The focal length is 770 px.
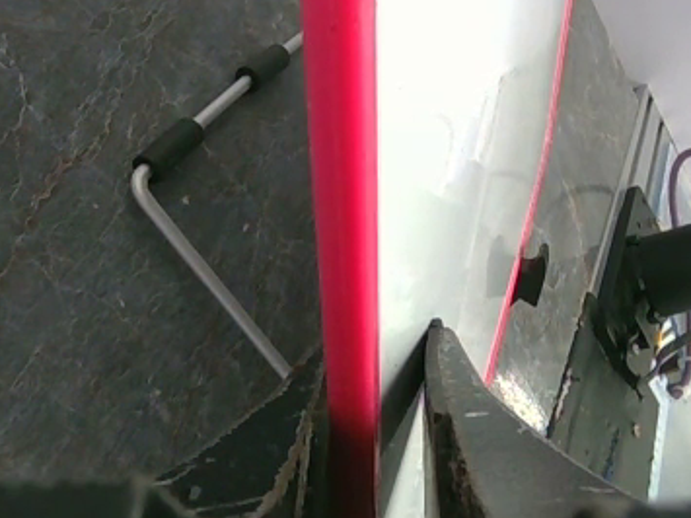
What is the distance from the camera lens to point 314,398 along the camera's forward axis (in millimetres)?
108

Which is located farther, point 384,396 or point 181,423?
point 181,423

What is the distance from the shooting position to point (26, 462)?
0.189 meters

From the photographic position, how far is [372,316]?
94 mm

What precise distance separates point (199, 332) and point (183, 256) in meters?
0.024

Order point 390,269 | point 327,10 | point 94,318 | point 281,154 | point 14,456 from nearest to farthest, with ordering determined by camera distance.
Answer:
point 327,10
point 390,269
point 14,456
point 94,318
point 281,154

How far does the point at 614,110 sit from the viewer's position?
2.191ft

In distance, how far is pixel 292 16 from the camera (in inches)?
12.73

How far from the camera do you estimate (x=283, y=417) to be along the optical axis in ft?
0.337

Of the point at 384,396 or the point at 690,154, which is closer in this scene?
the point at 384,396

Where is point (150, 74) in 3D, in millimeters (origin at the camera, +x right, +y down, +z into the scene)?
(-63, -60, 253)

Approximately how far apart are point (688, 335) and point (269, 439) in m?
0.531

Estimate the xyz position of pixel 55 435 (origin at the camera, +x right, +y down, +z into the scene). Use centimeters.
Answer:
(-7.2, 4.4, 19.6)

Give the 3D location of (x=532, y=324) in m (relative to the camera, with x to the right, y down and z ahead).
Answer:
(0.105, 0.037, 0.424)

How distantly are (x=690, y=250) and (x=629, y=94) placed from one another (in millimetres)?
260

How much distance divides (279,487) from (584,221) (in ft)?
1.616

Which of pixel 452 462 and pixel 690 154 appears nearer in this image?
pixel 452 462

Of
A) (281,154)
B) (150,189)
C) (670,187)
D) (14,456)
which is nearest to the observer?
(14,456)

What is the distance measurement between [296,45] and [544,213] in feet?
0.735

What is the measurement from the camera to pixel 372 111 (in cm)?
7.9

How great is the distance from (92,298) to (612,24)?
68.3cm

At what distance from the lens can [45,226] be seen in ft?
0.688

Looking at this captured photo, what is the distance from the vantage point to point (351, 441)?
10.3 centimetres
